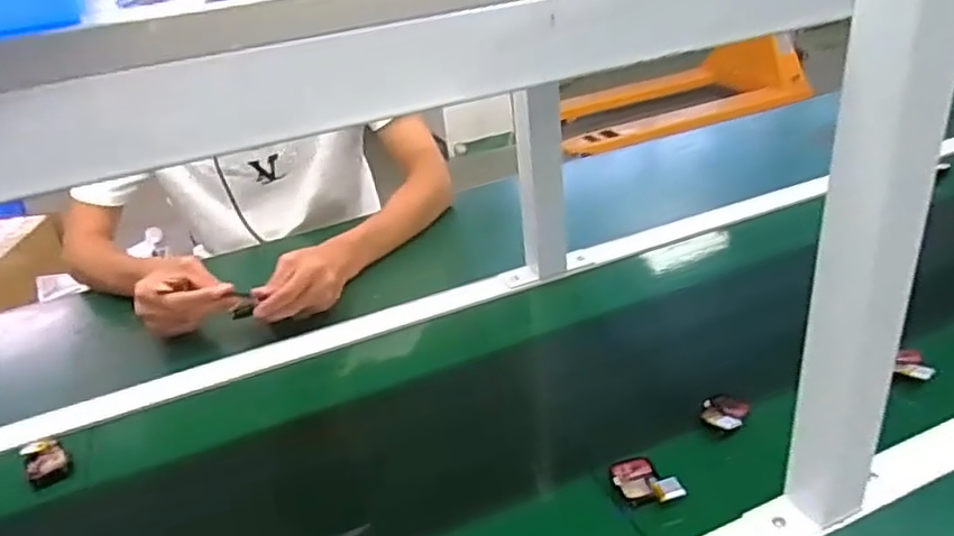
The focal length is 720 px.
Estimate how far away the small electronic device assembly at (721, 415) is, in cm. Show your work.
Opposite edges: (699, 413), (749, 413)
True size ≈ 4.5 cm
Size in the image = 749 − 699 = 50 px
Depth = focal length × true size / size in the image = 720 × 4.5 / 50 = 64.8 cm
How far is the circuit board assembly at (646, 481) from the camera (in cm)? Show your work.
Opposite edges: (611, 481), (678, 479)
True size ≈ 5.5 cm
Size in the image = √((678 − 611)² + (481 − 479)²) = 67 px
Depth = focal length × true size / size in the image = 720 × 5.5 / 67 = 59.1 cm
